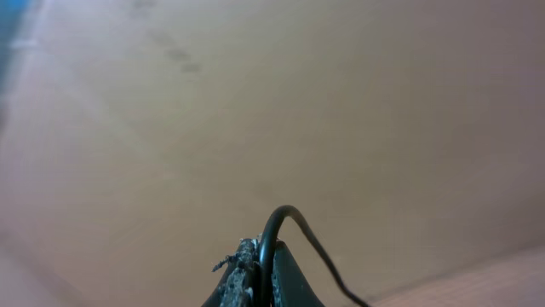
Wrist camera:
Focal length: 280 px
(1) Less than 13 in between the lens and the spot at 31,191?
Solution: nope
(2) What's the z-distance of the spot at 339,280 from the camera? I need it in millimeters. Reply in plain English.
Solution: Looking through the camera, the spot at 339,280 is about 514 mm away.
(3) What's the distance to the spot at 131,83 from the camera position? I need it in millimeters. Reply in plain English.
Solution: The camera sees the spot at 131,83 at a depth of 456 mm.
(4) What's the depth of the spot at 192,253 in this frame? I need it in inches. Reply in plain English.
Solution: The range from the camera to the spot at 192,253 is 23.6 in.
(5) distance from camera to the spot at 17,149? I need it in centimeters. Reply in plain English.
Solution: The camera sees the spot at 17,149 at a depth of 62.0 cm.
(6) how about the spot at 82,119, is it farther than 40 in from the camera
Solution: nope
